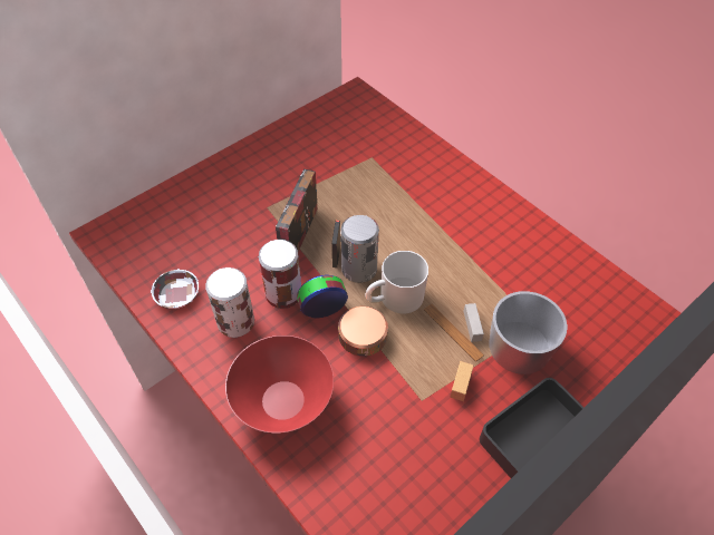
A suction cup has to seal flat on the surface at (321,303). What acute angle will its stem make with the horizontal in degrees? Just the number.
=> 0
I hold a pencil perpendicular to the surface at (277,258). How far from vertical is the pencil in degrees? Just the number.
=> 0
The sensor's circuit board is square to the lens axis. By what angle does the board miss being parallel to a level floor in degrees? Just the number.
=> 37
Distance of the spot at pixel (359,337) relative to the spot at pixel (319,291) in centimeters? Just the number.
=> 10.2
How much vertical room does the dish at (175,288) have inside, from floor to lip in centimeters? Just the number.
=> 1.8
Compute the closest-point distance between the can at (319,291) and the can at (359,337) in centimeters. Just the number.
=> 1.5
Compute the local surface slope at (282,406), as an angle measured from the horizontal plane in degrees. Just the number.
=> 0
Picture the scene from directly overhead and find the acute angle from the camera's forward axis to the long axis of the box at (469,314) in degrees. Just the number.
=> 7
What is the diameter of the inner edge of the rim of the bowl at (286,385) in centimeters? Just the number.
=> 16.5
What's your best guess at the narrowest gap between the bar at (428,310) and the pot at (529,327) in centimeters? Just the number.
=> 1.4
